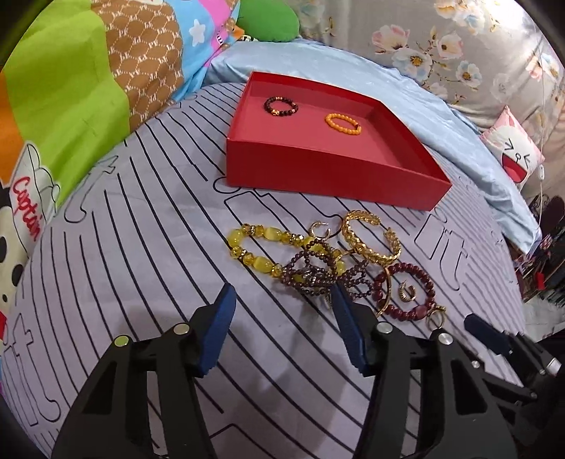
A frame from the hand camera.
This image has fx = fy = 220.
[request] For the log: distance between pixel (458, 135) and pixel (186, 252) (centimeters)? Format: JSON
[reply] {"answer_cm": 80.2}
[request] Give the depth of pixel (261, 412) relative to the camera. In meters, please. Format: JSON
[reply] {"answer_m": 0.095}
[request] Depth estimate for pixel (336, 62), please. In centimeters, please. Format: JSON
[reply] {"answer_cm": 58.6}
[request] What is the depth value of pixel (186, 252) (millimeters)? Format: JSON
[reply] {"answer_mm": 146}
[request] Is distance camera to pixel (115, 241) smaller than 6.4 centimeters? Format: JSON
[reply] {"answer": false}
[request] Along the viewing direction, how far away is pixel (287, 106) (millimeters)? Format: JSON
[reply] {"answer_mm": 315}
